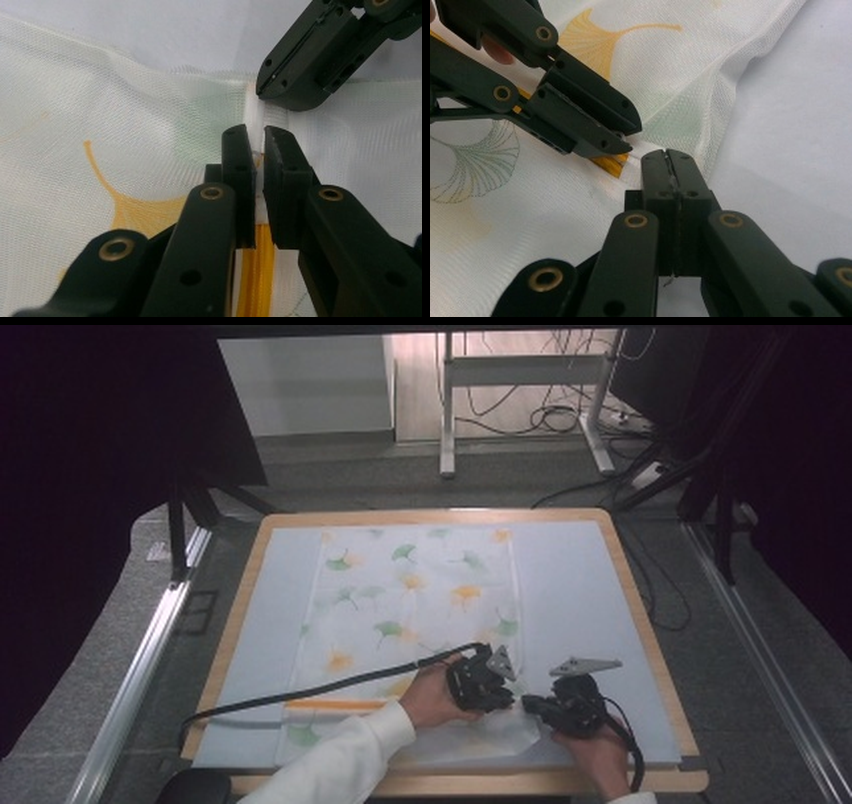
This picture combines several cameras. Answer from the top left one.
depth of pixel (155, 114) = 12 cm
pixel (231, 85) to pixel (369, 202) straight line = 7 cm
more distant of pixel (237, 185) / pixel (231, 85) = pixel (231, 85)
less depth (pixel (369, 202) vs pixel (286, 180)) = pixel (286, 180)
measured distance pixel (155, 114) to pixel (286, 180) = 7 cm
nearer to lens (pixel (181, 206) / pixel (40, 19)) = pixel (181, 206)
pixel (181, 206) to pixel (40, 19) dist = 11 cm
